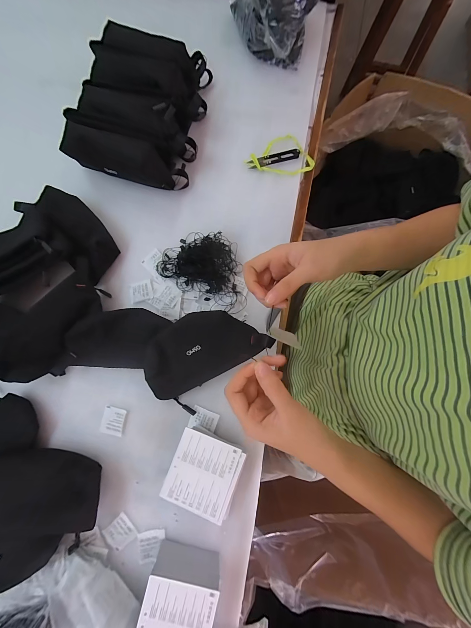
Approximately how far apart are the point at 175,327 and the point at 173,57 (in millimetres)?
482

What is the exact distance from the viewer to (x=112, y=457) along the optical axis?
0.38 metres

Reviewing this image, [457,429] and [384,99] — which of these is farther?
[384,99]

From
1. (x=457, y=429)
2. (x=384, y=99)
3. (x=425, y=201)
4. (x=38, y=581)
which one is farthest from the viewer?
(x=425, y=201)

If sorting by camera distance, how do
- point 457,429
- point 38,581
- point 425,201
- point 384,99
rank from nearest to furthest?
point 457,429
point 38,581
point 384,99
point 425,201

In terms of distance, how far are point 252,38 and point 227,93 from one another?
0.10 metres

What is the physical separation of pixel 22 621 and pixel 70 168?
0.70 m

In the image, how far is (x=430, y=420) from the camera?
20.7 cm

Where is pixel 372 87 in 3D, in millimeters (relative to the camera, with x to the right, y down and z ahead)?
(391, -646, 688)

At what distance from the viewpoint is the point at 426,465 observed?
0.21 meters

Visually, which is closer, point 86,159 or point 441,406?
point 441,406

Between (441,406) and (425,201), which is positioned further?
(425,201)

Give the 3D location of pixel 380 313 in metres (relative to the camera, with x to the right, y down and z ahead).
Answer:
(0.173, 0.000, 0.289)

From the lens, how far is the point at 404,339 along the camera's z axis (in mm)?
251

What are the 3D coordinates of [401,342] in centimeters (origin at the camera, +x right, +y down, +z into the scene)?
(17.4, 2.9, 25.4)

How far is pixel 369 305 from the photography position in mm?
326

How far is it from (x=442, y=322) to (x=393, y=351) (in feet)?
0.18

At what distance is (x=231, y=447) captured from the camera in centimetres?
35.7

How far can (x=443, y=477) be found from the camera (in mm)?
196

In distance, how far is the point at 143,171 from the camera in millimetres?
428

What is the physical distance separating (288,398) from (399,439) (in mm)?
121

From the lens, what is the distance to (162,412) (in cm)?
38.5

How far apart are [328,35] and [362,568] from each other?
1.22 meters
